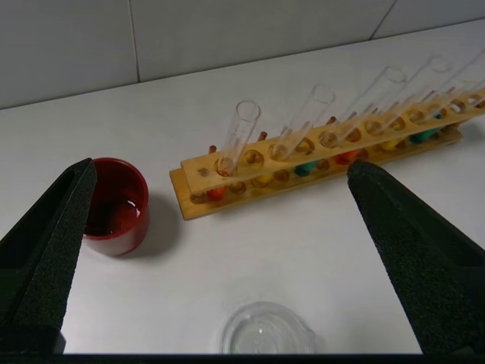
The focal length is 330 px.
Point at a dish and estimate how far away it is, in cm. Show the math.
Position in the image: (265, 335)
Opposite edges: (223, 327), (309, 327)
Apparent size = 309 - 223 = 86 px
True size ~ 9.3 cm
Distance = focal length * true size / apparent size = 330 * 9.3 / 86 = 35.7 cm
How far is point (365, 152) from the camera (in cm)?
43.2
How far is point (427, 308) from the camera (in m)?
0.080
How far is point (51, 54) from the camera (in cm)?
39.6
